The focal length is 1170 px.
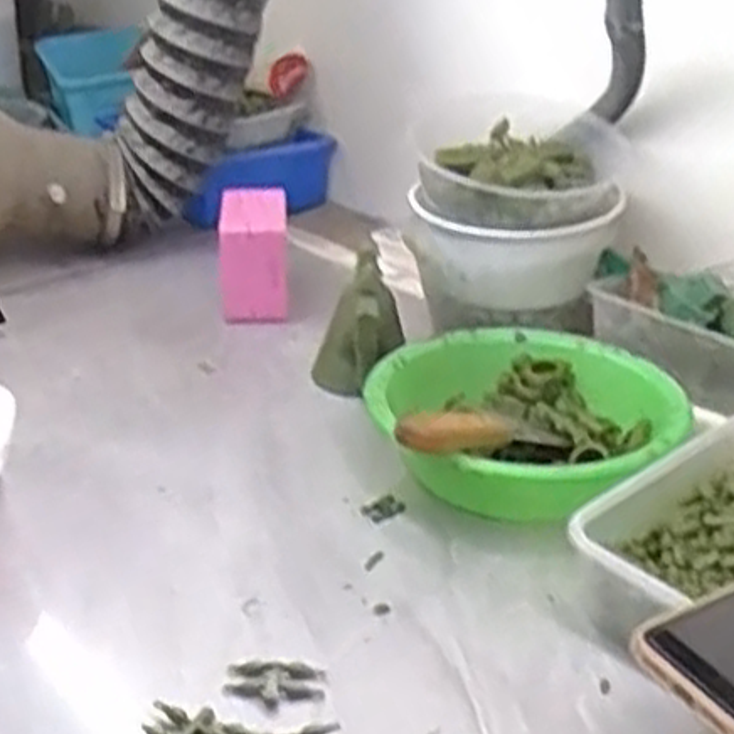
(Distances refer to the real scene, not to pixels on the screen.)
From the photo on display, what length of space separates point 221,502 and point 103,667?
6.77 inches

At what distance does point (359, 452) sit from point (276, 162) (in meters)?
0.502

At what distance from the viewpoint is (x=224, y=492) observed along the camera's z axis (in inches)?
29.83

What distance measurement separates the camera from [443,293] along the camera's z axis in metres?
0.953

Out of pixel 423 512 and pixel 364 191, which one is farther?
pixel 364 191

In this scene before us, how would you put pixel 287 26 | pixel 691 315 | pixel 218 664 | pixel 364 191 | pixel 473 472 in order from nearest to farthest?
1. pixel 218 664
2. pixel 473 472
3. pixel 691 315
4. pixel 287 26
5. pixel 364 191

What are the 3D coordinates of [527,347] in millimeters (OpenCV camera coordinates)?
(114, -13, 848)

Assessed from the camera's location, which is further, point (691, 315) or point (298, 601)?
point (691, 315)

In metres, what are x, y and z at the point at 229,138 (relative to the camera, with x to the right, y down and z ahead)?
(-0.132, -0.218, 1.130)

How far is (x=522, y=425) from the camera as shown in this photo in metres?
0.800

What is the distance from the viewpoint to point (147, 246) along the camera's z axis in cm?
115.4

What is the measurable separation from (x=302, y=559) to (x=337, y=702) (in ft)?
0.404

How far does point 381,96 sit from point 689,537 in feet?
2.406

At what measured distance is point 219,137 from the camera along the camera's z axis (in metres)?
1.120

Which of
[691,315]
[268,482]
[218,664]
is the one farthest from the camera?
[691,315]

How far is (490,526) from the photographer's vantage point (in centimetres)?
73.1

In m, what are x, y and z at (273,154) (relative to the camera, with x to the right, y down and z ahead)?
(-0.096, -0.217, 1.206)

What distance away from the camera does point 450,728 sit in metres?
0.572

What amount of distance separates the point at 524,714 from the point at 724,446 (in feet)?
0.781

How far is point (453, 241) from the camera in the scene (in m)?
0.927

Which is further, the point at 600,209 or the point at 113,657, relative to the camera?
the point at 600,209

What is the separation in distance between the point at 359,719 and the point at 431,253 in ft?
1.500

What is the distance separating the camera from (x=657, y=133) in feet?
3.198
